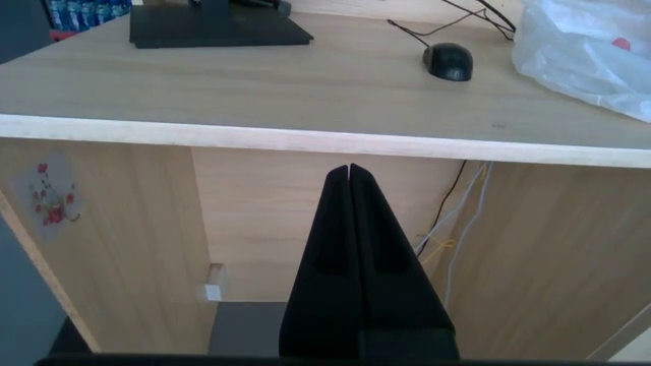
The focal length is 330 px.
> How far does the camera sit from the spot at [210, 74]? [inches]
12.9in.
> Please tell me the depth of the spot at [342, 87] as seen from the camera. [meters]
0.318m.
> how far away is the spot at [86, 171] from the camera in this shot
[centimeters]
41.3cm.
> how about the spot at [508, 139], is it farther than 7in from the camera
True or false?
True.
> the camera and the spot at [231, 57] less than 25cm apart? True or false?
False.
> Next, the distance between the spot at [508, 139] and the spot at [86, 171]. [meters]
0.471m.
